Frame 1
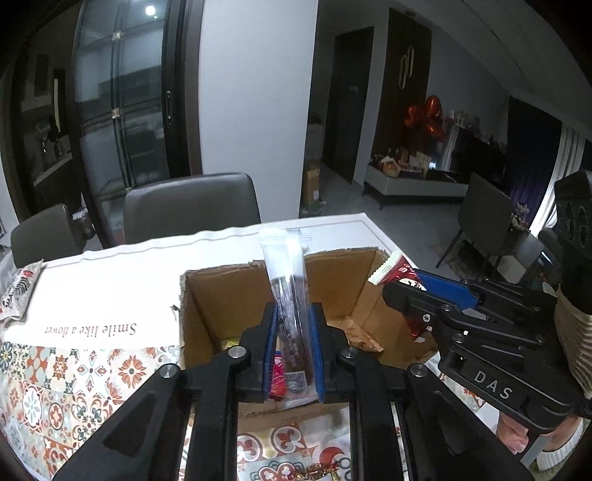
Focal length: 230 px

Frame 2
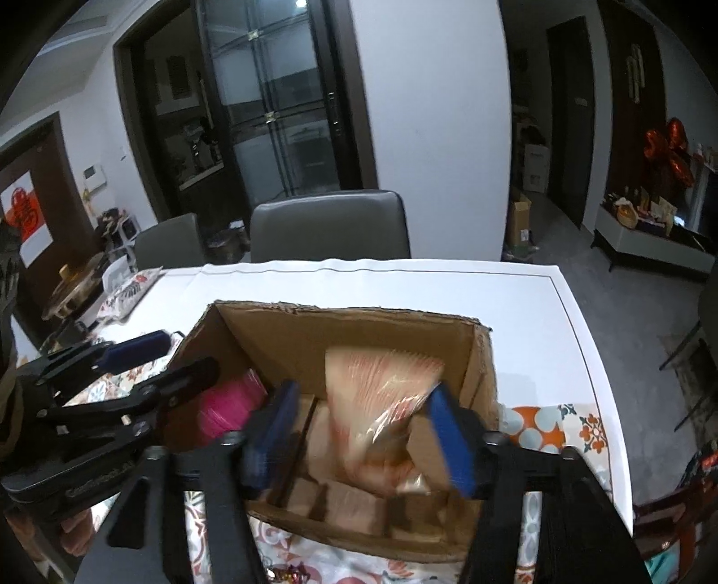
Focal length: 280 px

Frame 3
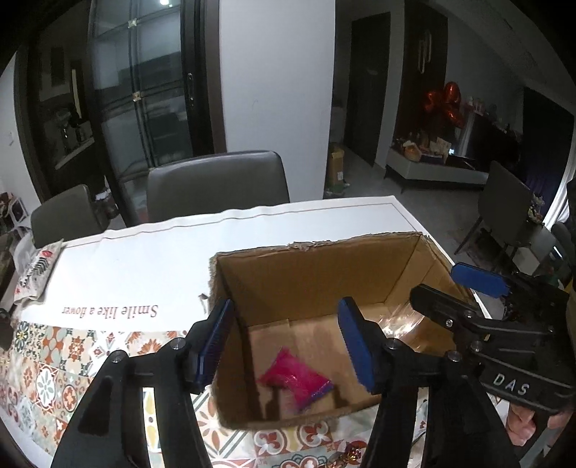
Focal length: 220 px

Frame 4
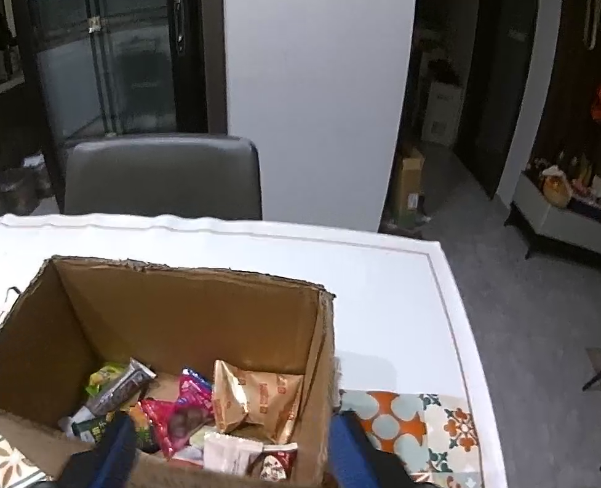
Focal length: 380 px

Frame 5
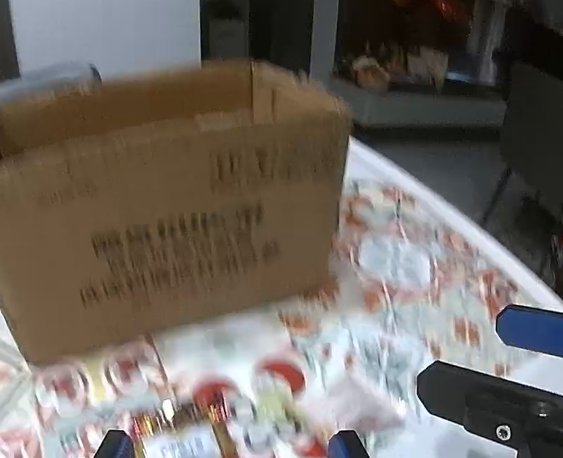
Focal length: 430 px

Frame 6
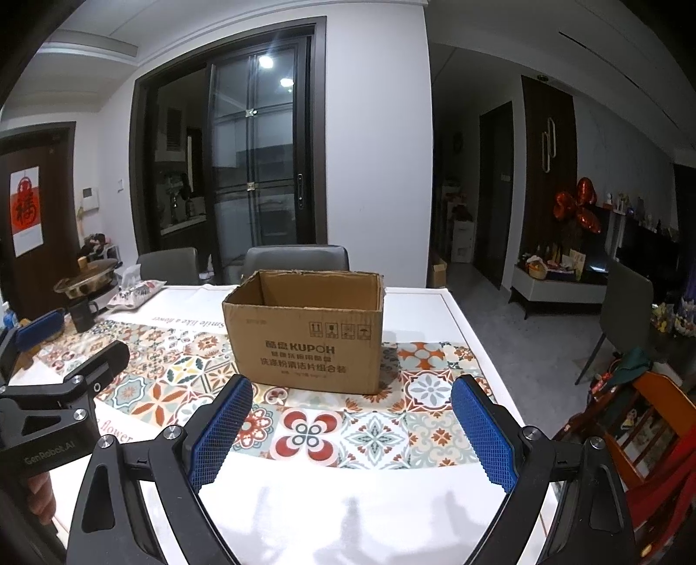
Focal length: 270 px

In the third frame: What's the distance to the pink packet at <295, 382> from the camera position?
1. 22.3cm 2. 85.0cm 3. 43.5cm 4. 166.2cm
1.

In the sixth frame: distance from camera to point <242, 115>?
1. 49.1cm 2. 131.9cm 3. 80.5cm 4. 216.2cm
2.

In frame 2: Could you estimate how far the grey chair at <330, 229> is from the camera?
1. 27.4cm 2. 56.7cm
2.

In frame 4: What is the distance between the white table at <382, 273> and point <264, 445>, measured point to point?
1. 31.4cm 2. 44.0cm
1.

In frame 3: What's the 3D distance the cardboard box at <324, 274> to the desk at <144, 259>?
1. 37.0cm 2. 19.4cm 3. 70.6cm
1.

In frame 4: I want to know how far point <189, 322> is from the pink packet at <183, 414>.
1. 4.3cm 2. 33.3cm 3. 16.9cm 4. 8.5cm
4.

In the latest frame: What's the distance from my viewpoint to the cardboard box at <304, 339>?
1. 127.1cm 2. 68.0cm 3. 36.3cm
3.

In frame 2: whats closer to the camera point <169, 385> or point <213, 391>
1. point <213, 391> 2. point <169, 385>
2.

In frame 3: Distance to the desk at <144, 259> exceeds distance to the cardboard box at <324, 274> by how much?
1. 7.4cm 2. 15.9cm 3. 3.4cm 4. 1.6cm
2.

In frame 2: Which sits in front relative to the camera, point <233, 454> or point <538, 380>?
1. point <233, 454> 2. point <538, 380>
1.

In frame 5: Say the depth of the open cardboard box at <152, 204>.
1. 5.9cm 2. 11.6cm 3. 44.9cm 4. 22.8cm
4.

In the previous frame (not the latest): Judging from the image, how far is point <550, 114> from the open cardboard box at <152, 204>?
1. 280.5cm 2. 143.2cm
2.

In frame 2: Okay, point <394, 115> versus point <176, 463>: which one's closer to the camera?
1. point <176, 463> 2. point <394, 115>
1.

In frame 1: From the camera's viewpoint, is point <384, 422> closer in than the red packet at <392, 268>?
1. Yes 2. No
1.

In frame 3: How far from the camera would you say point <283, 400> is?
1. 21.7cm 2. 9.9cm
1.

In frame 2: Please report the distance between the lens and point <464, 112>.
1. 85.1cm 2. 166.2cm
1.

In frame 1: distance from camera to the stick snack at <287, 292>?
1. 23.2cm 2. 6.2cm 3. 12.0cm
3.

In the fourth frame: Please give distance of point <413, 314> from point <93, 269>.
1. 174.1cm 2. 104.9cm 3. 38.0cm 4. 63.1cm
3.

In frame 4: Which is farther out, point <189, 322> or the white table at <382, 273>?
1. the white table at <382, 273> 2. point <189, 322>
1.

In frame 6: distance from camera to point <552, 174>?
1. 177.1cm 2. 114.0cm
1.

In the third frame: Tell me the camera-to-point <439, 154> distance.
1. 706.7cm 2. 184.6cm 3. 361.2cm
2.

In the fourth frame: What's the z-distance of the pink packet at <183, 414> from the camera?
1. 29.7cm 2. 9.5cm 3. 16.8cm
1.

